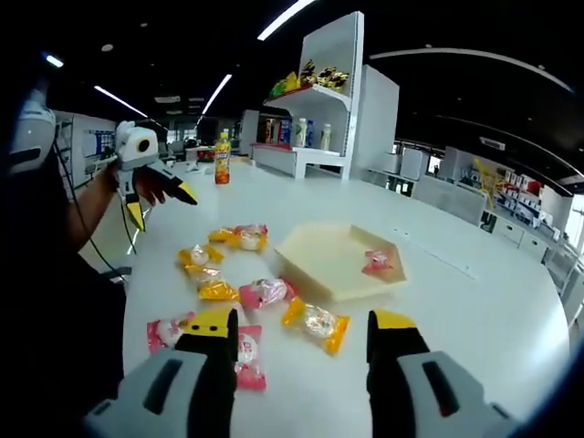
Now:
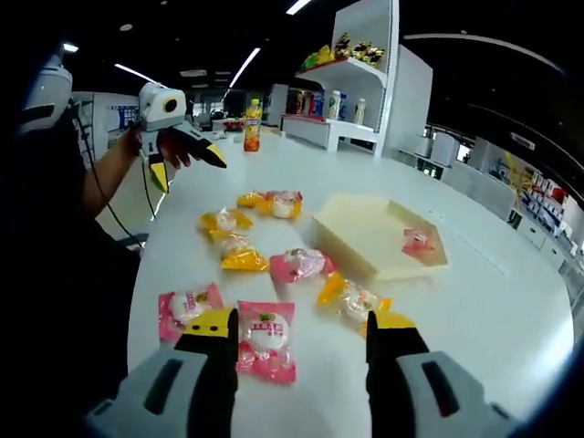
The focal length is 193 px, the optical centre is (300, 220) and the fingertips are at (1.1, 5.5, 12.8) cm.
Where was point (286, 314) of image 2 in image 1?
[254, 334]
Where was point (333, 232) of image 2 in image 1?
[293, 262]
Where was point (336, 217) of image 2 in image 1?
[299, 247]
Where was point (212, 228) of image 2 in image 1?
[187, 263]
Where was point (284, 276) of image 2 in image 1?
[251, 303]
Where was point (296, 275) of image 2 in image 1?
[261, 302]
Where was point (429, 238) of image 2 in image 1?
[388, 258]
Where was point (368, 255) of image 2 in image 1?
[326, 280]
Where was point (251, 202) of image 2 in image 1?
[221, 237]
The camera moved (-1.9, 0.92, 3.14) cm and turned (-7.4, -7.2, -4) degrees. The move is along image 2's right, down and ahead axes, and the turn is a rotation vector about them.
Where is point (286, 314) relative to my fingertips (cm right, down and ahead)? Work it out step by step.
Match in image 1: (254, 334)
Lens distortion: too large to triangulate
Estimated depth ≈ 14.7 cm
Right of the camera ≈ -1.1 cm
Down from the camera ≈ 7.8 cm
From the fingertips = (right, down, depth) - fingertips = (-1.1, 7.8, 14.7) - (1.1, 5.5, 12.8) = (-2.2, 2.3, 1.9) cm
If I closed now, would that point be between the fingertips? no
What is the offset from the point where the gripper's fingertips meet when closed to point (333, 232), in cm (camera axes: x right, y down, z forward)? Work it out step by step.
Match in image 1: (293, 262)
Lens distortion: small
With the camera's turn undone = (293, 262) rotated by (7.4, 7.2, 4) degrees = (315, 237)
Shift in x = 315 - 333 = -18 px
Pixels from centre = 315 - 300 = 15 px
Depth = (focal length × move right - pixels from centre × move ahead) / shift = (193 × (-1.9) - 15 × 3.14) / (-18) = (-366.7 - 47.1) / (-18) = -413.8 / (-18) = 23.0 cm
Right of the camera = (x - centre x) × depth / focal length = (333 - 300) × 23.0 / 193 = 3.9 cm
Down from the camera = (y - centre y) × depth / focal length = (232 - 220) × 23.0 / 193 = 1.4 cm
From the fingertips = (right, down, depth) - fingertips = (3.9, 1.4, 23.0) - (1.1, 5.5, 12.8) = (2.8, -4.1, 10.2) cm
If I closed now, would that point be between the fingertips? no
